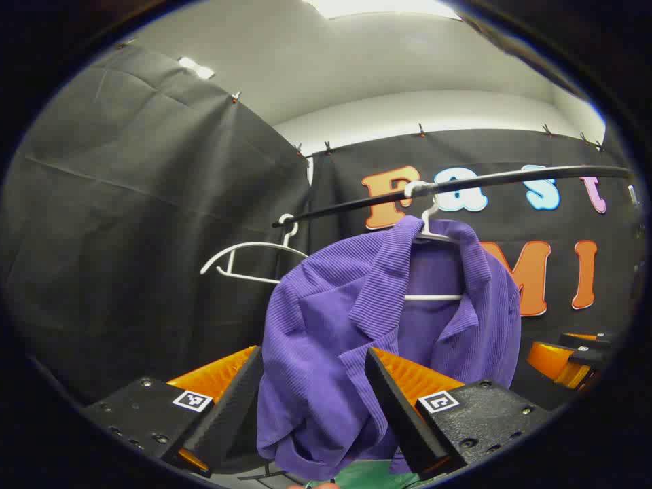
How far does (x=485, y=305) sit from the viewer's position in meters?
0.221

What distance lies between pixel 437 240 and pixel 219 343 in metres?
0.673

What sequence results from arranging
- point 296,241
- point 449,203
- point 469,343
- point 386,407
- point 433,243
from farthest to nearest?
1. point 296,241
2. point 449,203
3. point 433,243
4. point 469,343
5. point 386,407

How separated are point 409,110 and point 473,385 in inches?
88.77

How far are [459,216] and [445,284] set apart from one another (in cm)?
58.2

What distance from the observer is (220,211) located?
0.651 metres

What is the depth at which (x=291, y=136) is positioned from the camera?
2273 mm

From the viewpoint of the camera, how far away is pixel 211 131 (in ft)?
1.980

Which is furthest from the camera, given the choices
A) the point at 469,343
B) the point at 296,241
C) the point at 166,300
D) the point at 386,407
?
the point at 296,241

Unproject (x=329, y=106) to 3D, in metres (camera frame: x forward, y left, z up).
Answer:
(2.109, -0.063, 1.863)

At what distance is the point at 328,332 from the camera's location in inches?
8.64

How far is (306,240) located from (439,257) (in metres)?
0.883

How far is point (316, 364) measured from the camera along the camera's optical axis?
0.656 ft

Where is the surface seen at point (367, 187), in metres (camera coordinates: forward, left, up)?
(0.995, -0.198, 0.312)

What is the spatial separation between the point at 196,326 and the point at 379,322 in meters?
0.544

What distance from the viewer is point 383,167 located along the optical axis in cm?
98.1

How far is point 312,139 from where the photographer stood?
2.078 meters

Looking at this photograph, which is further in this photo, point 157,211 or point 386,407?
point 157,211

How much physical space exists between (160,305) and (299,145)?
1330 mm

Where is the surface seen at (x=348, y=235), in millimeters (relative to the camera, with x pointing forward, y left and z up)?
(1002, -106, 48)

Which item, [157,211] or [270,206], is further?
[270,206]

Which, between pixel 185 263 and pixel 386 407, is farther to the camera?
pixel 185 263

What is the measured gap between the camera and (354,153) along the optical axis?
3.612 ft
